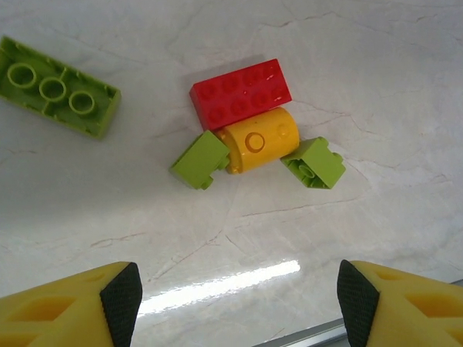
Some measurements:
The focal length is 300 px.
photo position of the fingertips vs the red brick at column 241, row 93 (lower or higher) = lower
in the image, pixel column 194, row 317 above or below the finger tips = below
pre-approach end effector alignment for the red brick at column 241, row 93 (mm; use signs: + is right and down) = 3, -26
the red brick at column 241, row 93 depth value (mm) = 201
